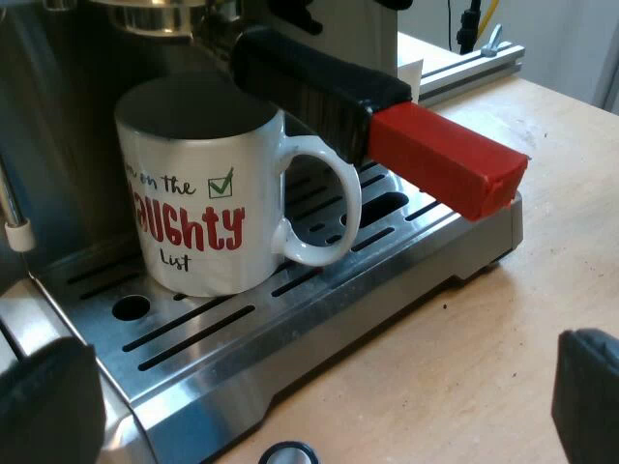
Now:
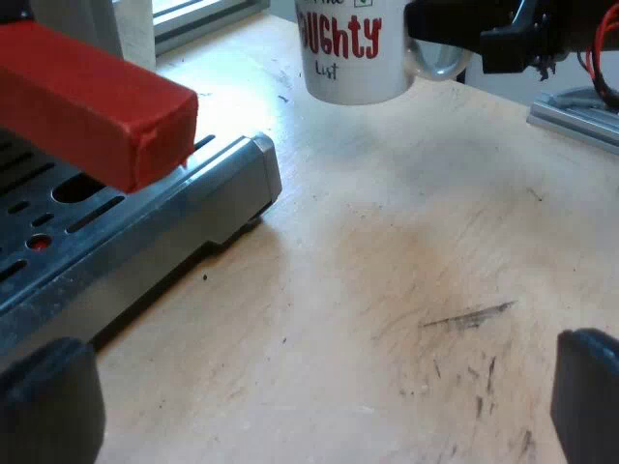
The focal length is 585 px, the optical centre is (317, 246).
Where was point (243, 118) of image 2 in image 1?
hidden
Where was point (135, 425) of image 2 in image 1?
[383, 415]
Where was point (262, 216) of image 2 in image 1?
[500, 261]
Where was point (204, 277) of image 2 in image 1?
[444, 307]
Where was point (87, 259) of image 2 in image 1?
[364, 274]
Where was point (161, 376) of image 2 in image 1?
[404, 381]
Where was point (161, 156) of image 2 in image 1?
[500, 198]
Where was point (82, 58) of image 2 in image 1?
[449, 130]
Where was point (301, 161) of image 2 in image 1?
[541, 216]
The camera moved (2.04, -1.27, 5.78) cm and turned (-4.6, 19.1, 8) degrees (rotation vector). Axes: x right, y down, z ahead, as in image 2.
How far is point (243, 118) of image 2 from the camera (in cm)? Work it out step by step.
Match in image 1: hidden, so can't triangulate
Depth by eye ≈ 49.2 cm
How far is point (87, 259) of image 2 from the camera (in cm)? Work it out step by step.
Match in image 1: (364, 274)
Lens distortion: small
With the camera's turn undone = (364, 274) rotated by (4.6, -19.1, -8) degrees = (166, 234)
Disparity in x = 166 - 87 = 79 px
Pixels from centre = 166 - 317 = -151 px
Depth = (focal length × move right - pixels from centre × move ahead) / disparity = (585 × 2.04 - (-151) × 5.78) / 79 = (1193.4 - (-872.78)) / 79 = 2066.18 / 79 = 26.2 cm
